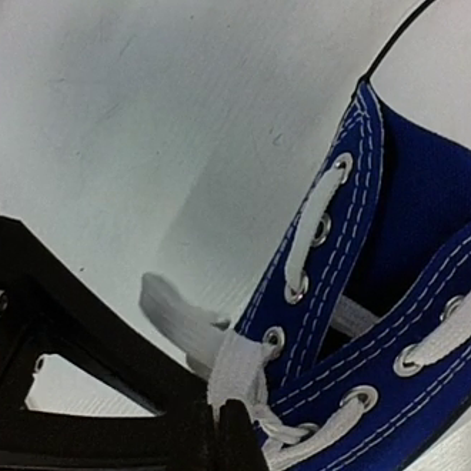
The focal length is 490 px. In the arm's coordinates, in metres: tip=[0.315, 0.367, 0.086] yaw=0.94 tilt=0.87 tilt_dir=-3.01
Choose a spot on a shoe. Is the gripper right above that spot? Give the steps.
Shoe: pixel (450, 229)
Spot straight below the gripper: (296, 384)
Offset right in the picture ≈ 0.034 m
Offset up in the picture ≈ 0.038 m
Picture right, in the arm's axes = (cos(yaw), sin(yaw)) = (cos(0.94), sin(0.94)) = (0.590, 0.808)
Picture up, in the arm's axes = (-sin(yaw), cos(yaw)) = (-0.808, 0.590)
Move = offset right · picture right + offset up · picture up = 0.034 · (0.590, 0.808) + 0.038 · (-0.808, 0.590) = (-0.011, 0.050) m
Target = tip + move = (0.315, 0.367) + (-0.011, 0.050) = (0.304, 0.417) m
Distance to move = √((-0.011)² + 0.050²) = 0.051 m
Lined up (within 0.02 m)? 0.051 ≥ 0.02, so no
